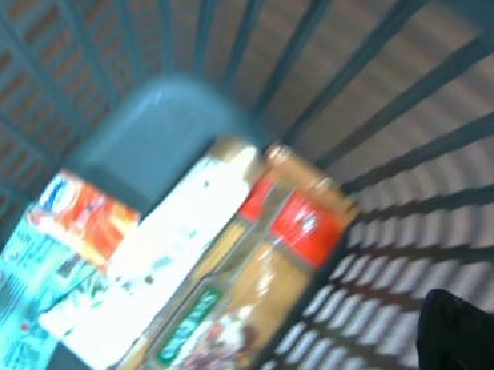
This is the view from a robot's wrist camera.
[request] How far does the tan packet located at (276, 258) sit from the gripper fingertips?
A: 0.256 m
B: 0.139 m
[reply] A
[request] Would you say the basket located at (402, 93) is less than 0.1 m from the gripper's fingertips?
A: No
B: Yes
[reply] A
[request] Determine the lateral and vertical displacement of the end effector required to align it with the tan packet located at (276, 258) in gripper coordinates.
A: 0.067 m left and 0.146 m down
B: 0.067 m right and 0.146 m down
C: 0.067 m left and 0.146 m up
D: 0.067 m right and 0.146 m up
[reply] B
